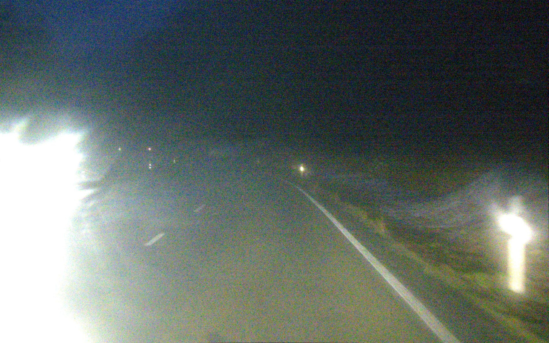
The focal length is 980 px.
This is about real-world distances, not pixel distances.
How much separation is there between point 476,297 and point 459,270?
2.18m

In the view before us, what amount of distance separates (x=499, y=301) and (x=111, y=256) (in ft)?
23.1

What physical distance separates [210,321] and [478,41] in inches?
948

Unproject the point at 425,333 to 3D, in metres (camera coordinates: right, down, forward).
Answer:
(1.33, 1.44, 8.57)

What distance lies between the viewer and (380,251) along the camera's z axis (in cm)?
1566

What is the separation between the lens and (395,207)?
27.6 metres

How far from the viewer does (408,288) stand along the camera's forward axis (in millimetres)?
11360

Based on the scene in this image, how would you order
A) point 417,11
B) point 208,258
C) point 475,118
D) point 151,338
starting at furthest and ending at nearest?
point 475,118
point 417,11
point 208,258
point 151,338

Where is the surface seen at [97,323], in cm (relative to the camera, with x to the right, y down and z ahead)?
(-161, 142, 902)

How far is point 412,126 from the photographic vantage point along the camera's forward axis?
53514 mm

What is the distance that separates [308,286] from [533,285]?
9.17 ft

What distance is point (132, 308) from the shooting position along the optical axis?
10013mm

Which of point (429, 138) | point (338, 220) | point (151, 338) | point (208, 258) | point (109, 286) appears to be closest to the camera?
point (151, 338)

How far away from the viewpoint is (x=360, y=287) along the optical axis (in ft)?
37.8

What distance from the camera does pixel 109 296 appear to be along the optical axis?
10.9m

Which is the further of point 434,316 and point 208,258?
point 208,258

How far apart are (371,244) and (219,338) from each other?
8.82 meters

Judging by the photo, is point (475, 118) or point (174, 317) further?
point (475, 118)

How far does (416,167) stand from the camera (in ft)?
148

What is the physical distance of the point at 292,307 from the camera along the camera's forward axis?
10.1 m

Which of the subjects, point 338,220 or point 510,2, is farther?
point 510,2

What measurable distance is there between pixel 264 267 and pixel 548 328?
6.06 m

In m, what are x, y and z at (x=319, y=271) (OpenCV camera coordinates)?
(0.63, 1.40, 13.29)
